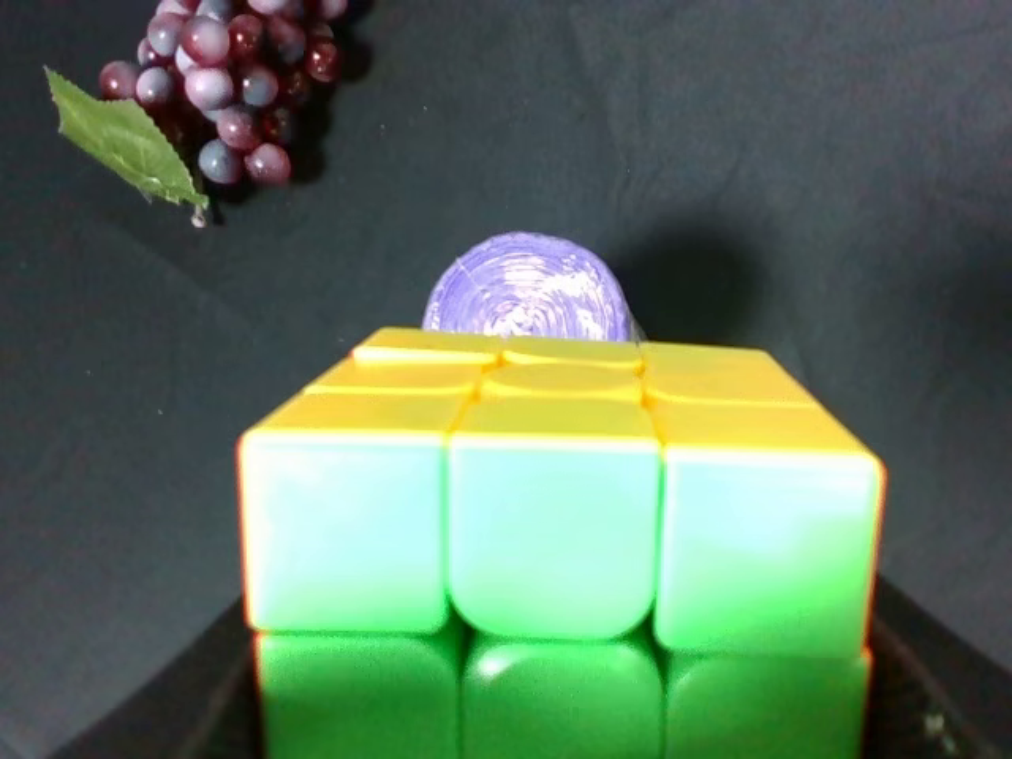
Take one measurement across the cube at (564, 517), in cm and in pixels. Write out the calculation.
Actual size ≈ 1.8 cm
Opposite edges: (450, 513), (657, 522)
Size in pixels = √((657 - 450)² + (522 - 513)²) = 207 px
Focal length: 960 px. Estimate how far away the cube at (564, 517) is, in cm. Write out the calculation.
Distance = focal length · actual size / size in pixels = 960 · 1.8 / 207 = 8.3 cm
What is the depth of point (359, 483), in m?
0.085
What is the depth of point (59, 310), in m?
0.444
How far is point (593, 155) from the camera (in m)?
0.401
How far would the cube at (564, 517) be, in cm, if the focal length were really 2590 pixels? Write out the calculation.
Distance = focal length · actual size / size in pixels = 2590 · 1.8 / 207 = 22.5 cm
